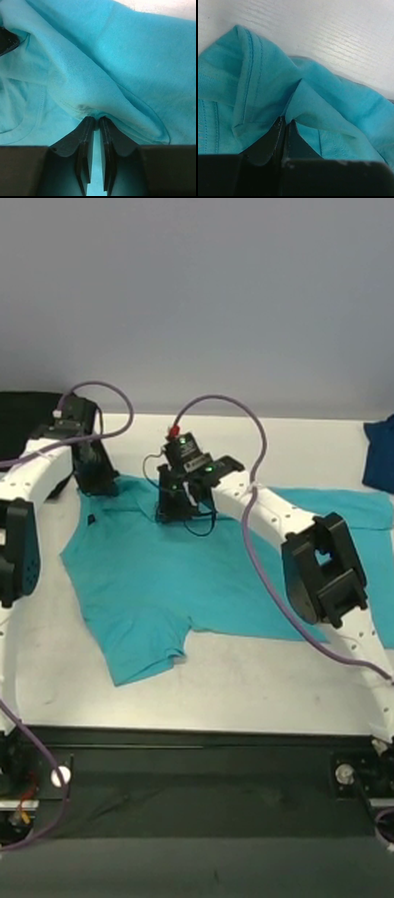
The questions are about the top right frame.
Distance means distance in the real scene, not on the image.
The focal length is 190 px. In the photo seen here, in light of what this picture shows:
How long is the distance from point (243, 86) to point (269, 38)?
0.039 m

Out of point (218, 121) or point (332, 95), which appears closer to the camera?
point (218, 121)

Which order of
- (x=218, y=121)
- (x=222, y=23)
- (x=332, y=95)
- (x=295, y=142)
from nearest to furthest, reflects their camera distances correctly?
(x=295, y=142) → (x=222, y=23) → (x=218, y=121) → (x=332, y=95)

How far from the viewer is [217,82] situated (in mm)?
130

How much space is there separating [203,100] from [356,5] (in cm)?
13.5

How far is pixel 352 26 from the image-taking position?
0.492 feet

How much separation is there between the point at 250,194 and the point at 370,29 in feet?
0.515

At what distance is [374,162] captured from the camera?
3.3cm

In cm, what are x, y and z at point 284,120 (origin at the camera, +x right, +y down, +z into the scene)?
(-0.8, 1.7, 13.4)

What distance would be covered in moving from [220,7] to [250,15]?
0.061 ft

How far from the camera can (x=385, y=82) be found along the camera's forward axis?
0.619ft

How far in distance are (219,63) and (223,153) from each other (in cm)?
7.6

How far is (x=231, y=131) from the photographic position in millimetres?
150

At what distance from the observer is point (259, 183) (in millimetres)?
49

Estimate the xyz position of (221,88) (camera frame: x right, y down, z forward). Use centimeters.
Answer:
(-5.4, -0.7, 13.2)

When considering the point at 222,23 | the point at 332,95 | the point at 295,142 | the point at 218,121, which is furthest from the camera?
the point at 332,95

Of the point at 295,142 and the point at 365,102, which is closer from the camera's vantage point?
the point at 295,142

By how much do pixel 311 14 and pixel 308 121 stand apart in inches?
3.30

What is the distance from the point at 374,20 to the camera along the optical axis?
15.5 centimetres

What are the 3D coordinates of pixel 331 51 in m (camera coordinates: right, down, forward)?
(0.029, -0.038, 0.152)

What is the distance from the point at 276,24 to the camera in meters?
0.128

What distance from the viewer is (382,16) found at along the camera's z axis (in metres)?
0.156

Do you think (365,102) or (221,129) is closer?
(221,129)
